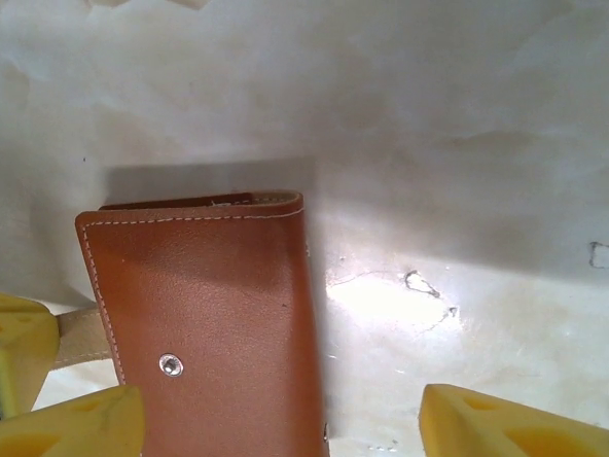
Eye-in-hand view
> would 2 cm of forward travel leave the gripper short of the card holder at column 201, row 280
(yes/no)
yes
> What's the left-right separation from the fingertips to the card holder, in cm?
2.4 cm left, approximately.
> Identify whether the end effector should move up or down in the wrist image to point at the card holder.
Up in the wrist-cam view.
